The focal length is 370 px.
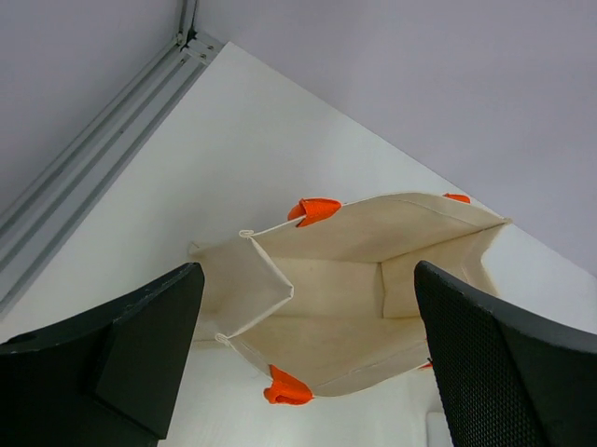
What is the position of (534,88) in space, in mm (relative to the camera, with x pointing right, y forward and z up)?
(372, 581, 218)

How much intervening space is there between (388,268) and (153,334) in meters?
0.54

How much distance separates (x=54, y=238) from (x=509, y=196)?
32.95 inches

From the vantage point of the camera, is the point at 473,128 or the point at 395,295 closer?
the point at 395,295

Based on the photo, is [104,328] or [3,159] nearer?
[104,328]

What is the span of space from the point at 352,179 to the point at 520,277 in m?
0.44

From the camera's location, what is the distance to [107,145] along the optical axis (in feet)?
1.84

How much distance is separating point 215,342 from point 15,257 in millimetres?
276

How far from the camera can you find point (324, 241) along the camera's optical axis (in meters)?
0.52

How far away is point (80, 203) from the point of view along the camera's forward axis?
512 millimetres

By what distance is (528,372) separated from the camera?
7.1 centimetres

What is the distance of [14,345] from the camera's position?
67 millimetres

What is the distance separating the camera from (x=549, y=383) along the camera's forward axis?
0.07 meters

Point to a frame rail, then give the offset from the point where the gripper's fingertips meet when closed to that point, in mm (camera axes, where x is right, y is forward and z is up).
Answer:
(104, 140), offset (-312, 415, 151)

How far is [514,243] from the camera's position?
82.1 cm

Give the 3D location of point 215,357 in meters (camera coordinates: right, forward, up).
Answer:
(-0.116, 0.483, -0.177)

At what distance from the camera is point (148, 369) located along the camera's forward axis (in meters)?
0.10

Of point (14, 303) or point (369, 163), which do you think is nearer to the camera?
point (14, 303)
